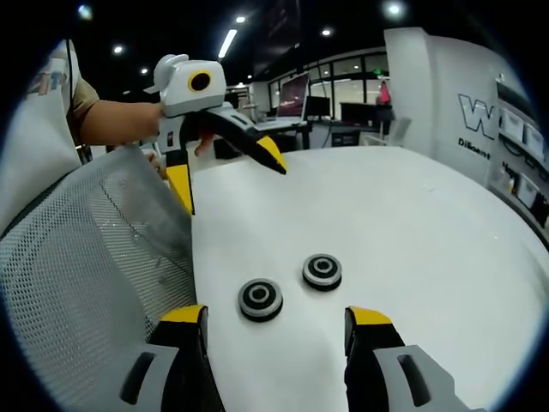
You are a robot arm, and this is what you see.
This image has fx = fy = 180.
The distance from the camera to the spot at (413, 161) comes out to 60.8cm.
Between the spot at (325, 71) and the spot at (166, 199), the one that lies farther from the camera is the spot at (325, 71).
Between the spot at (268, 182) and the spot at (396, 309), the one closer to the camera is the spot at (396, 309).
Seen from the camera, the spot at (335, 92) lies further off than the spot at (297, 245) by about 279.7cm.
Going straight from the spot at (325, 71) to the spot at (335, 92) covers 61.7cm.
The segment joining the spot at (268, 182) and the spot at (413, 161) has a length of 67.5cm.
